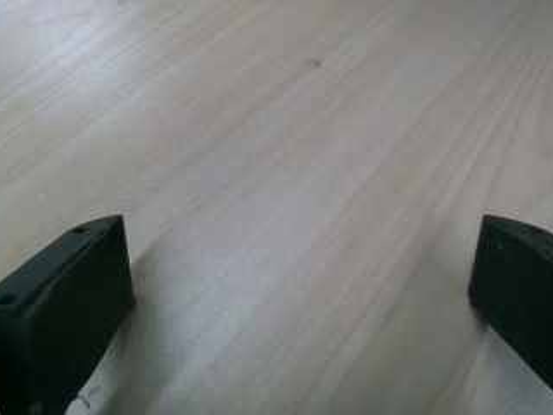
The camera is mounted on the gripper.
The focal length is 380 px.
Estimate the camera's range to the surface at (273, 286). A rough figure will do. The surface at (273, 286) sits 10 centimetres from the camera.
Estimate the camera's range to the surface at (465, 284). A rough figure will do. The surface at (465, 284) sits 10 centimetres from the camera.
Estimate the camera's range to the surface at (194, 201). A rough figure will do. The surface at (194, 201) sits 12 centimetres from the camera.
Estimate the camera's range to the surface at (346, 211). A rough figure will do. The surface at (346, 211) sits 11 centimetres from the camera.
Estimate the camera's range to the surface at (422, 111). A rough figure will do. The surface at (422, 111) sits 13 centimetres from the camera.
